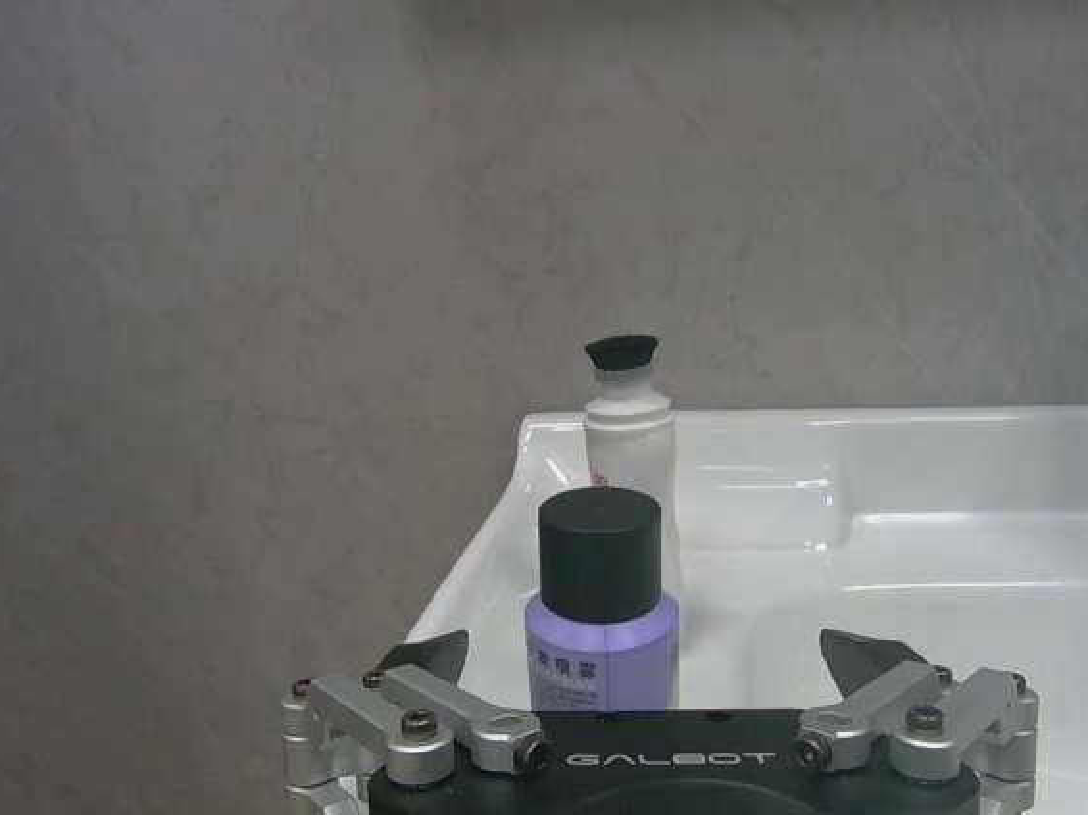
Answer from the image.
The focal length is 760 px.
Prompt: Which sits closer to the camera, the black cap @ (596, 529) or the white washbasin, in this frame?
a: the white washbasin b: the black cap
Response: b: the black cap

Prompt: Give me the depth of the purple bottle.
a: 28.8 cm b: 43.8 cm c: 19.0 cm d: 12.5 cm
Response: c: 19.0 cm

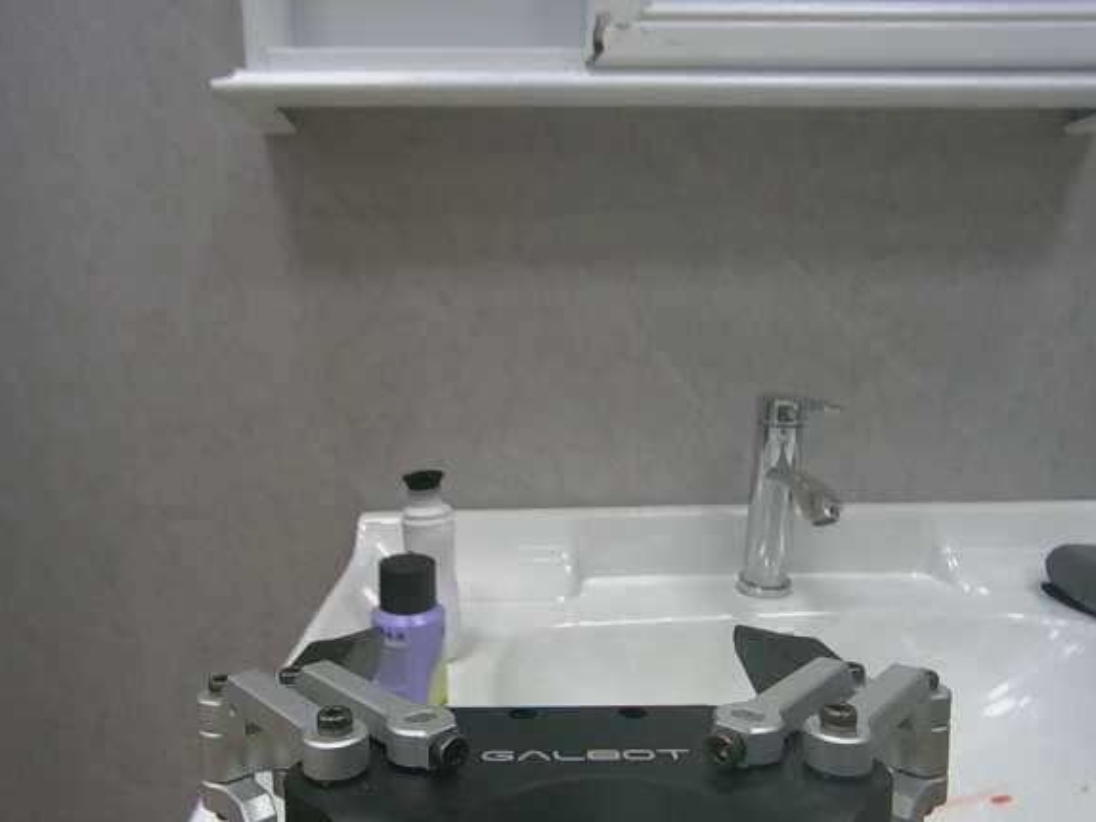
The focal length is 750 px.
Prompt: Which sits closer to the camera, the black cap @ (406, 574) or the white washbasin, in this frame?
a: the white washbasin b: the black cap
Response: b: the black cap

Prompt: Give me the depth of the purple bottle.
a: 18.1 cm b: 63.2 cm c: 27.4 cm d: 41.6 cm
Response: d: 41.6 cm

